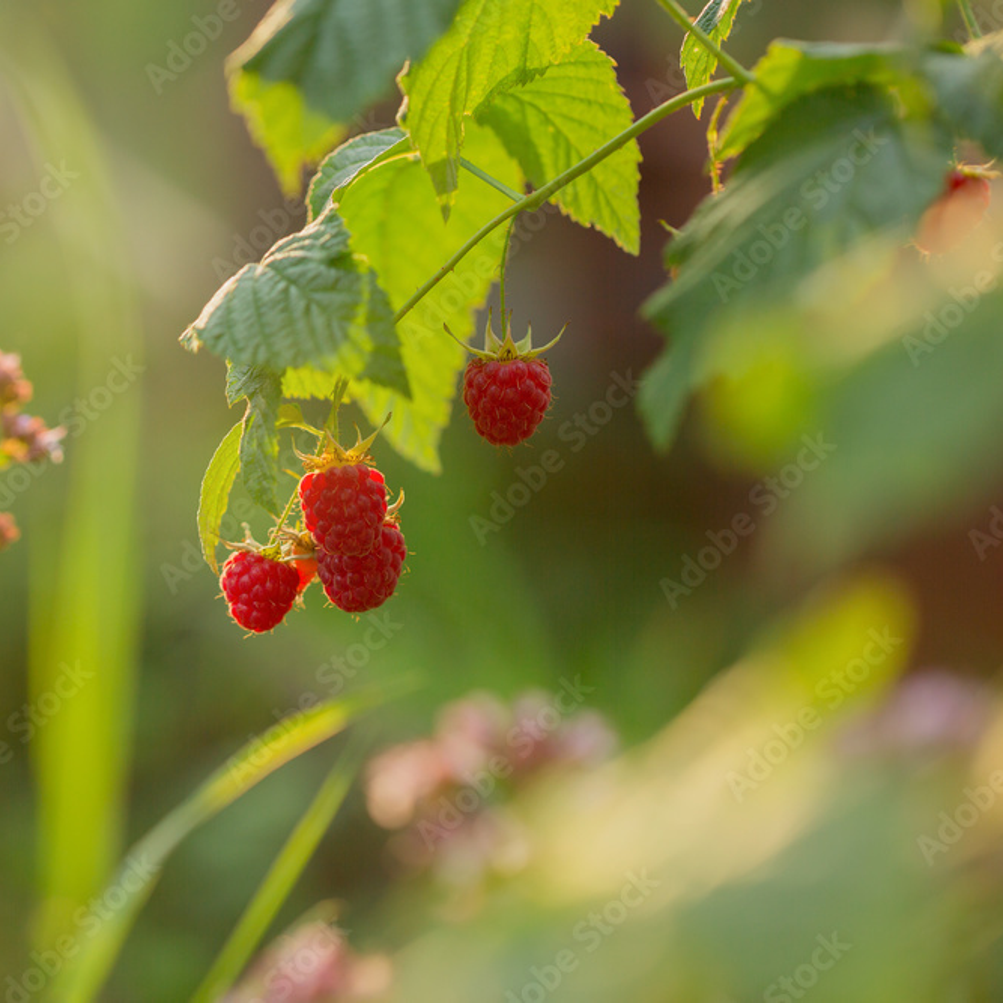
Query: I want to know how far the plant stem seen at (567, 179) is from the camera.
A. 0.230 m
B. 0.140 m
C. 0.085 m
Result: A. 0.230 m
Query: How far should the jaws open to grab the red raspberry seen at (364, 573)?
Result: 0.013 m
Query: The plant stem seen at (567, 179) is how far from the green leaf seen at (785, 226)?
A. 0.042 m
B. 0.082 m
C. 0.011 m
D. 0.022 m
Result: A. 0.042 m
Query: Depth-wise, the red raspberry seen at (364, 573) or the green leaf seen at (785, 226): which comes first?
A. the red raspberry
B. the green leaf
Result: B. the green leaf
